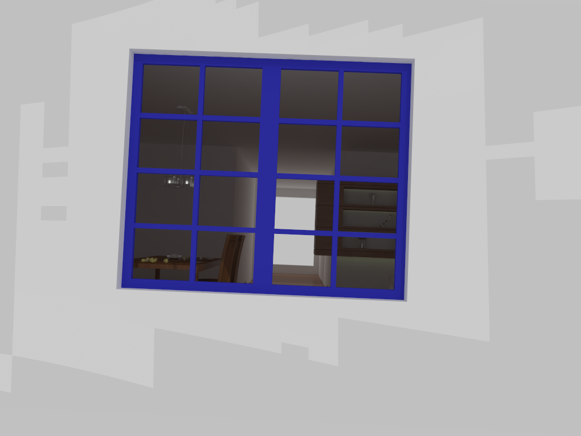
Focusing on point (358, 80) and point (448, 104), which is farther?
point (358, 80)

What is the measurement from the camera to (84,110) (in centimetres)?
299

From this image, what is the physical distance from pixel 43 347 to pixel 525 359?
279cm

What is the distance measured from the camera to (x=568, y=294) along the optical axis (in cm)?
291

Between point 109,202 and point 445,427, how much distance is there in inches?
92.4

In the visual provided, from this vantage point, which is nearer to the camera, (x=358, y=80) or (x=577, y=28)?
(x=577, y=28)

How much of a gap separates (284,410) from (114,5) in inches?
102

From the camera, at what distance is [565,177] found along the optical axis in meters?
2.94

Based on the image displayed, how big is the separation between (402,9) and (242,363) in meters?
2.28

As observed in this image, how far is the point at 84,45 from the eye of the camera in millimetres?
3008

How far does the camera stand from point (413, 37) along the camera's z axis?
117 inches

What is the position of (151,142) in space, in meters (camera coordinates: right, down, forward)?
(-2.24, -1.22, 8.12)

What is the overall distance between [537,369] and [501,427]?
0.39 meters

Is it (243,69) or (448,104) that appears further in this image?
(243,69)

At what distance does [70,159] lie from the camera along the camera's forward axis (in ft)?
9.79

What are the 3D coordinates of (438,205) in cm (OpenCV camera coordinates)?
(86, -7, 294)

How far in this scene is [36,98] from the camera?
300cm

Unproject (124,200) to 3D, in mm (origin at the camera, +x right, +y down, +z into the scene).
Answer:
(-998, -104, 3027)

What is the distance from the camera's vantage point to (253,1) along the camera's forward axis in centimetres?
300

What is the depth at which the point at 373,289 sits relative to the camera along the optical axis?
3010mm

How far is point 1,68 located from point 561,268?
350 cm
